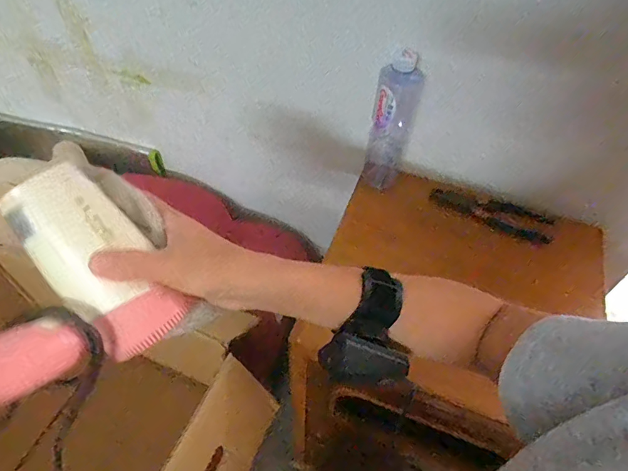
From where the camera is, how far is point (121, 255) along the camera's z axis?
0.279 metres

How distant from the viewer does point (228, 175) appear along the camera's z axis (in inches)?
38.84

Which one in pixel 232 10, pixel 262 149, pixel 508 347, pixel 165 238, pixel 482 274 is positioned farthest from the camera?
pixel 262 149

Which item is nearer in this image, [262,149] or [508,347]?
[508,347]

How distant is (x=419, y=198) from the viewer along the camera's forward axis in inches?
31.32

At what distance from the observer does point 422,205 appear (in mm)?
800

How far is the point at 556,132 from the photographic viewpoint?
657 mm

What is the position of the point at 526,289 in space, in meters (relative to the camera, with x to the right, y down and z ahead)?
(0.362, 0.091, 0.750)

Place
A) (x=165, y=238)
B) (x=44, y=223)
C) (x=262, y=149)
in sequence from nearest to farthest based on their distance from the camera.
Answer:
(x=44, y=223) < (x=165, y=238) < (x=262, y=149)

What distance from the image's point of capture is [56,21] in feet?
2.632

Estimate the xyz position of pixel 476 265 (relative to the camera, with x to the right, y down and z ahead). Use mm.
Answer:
(290, 53, 784)

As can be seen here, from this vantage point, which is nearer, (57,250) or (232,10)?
(57,250)

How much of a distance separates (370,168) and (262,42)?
0.282m

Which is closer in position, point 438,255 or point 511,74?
point 511,74

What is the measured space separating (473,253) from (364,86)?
0.350 meters

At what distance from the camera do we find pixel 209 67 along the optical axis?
2.614ft

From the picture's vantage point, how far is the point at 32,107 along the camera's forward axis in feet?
3.306

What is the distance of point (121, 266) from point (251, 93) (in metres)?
0.600

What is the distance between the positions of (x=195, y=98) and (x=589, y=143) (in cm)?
67.9

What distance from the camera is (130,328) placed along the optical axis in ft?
0.972

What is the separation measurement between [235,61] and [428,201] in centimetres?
42.3

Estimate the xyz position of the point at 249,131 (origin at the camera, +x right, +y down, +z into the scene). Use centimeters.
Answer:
(-13.0, -20.8, 88.4)

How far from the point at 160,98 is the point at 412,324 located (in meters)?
0.709
